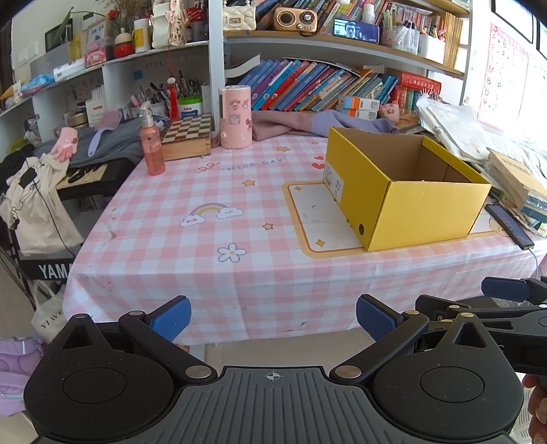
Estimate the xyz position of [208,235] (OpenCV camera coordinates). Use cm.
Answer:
(-10.0, -0.1, 37.5)

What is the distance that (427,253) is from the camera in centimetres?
35.5

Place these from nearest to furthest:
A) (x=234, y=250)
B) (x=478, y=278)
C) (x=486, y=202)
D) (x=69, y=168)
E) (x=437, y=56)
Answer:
(x=234, y=250) → (x=478, y=278) → (x=486, y=202) → (x=69, y=168) → (x=437, y=56)

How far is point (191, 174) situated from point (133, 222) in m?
0.185

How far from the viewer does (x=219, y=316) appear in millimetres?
383

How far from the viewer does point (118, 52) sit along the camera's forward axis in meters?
0.560

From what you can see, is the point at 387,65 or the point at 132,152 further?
the point at 387,65

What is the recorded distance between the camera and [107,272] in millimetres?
310

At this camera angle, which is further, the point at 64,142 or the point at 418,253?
the point at 64,142

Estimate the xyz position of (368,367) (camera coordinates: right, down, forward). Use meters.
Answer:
(0.026, 0.036, 0.060)

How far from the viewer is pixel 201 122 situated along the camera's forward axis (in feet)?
2.244

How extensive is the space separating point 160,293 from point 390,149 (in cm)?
50.6

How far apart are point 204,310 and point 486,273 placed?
57.3cm

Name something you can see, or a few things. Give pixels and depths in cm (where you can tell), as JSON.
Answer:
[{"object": "pink-and-white checked cloth", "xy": [191, 246], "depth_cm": 35.5}, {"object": "small retro radio", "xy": [295, 18], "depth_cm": 56.0}, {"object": "dark keyboard", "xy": [51, 269]}]

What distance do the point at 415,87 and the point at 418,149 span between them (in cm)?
55.1

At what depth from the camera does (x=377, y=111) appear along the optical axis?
79.3 cm

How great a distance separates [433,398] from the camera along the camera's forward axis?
0.043 metres

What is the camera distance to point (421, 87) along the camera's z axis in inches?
30.66
